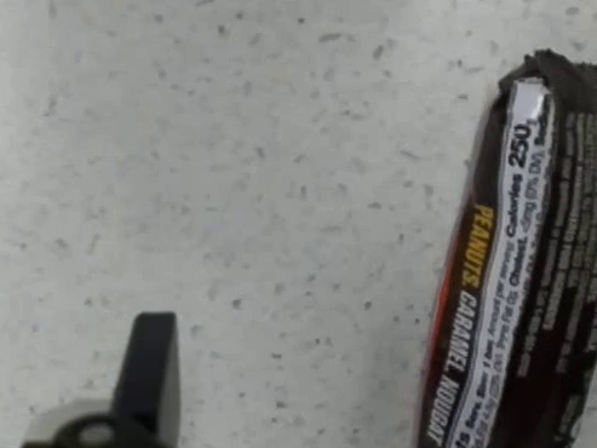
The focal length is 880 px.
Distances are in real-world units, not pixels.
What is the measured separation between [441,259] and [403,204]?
18 millimetres

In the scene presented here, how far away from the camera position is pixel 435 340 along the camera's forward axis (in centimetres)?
21.3

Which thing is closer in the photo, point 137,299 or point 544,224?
point 544,224

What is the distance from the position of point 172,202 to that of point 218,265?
0.062 feet

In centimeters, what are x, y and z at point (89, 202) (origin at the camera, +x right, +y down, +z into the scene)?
(-4.7, -0.5, 19.6)

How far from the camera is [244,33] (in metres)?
0.19

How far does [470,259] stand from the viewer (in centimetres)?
20.1

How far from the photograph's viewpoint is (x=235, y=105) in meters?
0.20

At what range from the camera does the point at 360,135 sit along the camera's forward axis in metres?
0.20

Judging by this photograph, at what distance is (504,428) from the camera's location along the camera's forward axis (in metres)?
0.20

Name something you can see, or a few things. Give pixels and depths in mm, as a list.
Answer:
- dark-brown plastic-wrapped candy bar [533, 300]: 190 mm
- speckled white countertop [73, 120]: 190 mm

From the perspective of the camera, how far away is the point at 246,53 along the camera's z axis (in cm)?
19.1

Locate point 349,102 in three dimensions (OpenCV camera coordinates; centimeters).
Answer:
(1.1, -2.7, 19.9)

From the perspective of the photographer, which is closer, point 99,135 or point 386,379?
point 99,135

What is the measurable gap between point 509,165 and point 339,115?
3.9 cm

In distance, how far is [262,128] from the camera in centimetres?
19.7

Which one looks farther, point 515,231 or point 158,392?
point 515,231
